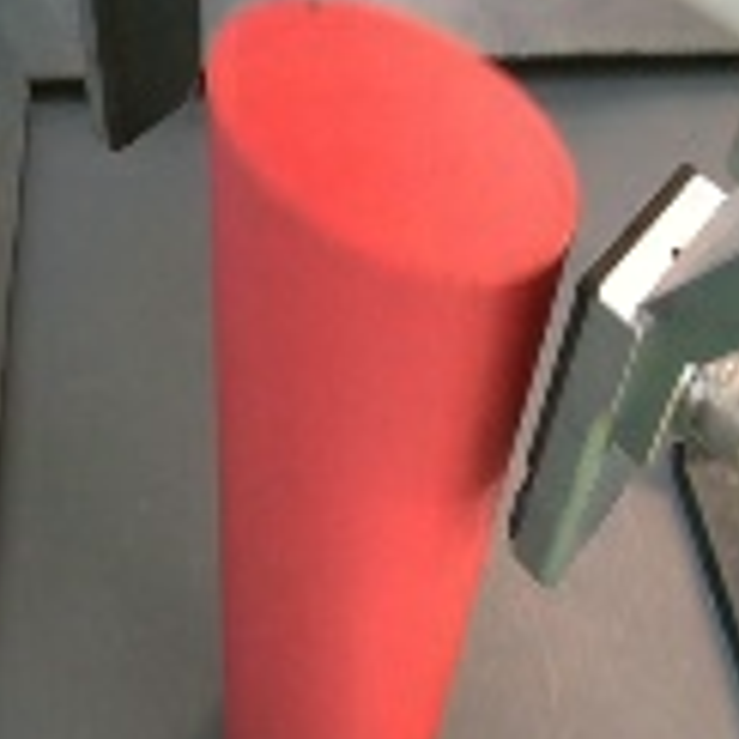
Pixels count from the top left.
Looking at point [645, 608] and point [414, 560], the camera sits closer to point [414, 560].
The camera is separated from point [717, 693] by 26.2 cm.
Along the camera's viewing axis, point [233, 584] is 18.0 cm out.
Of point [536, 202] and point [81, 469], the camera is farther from point [81, 469].
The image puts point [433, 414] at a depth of 12.7 cm.
